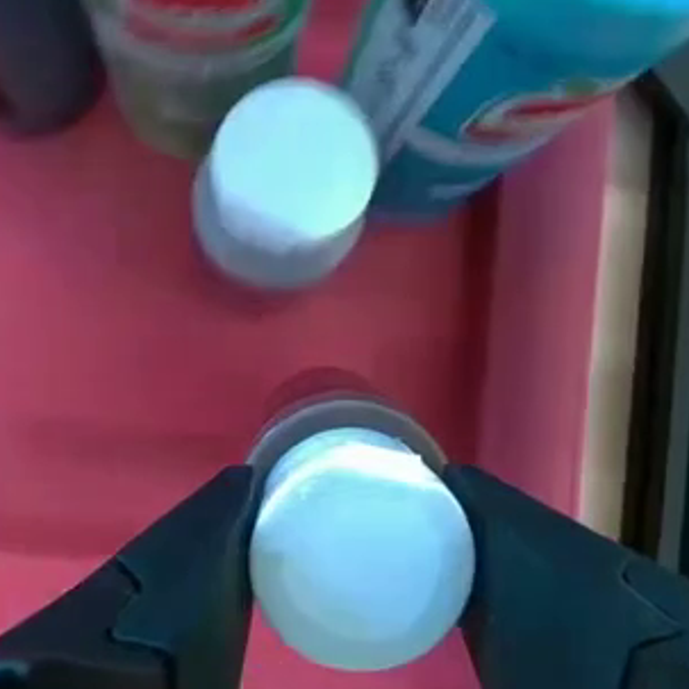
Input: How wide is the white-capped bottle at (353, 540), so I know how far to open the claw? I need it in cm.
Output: 2.6 centimetres
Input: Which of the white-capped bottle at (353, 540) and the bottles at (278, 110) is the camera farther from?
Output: the bottles
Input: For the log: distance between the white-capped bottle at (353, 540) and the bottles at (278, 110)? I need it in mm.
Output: 70 millimetres
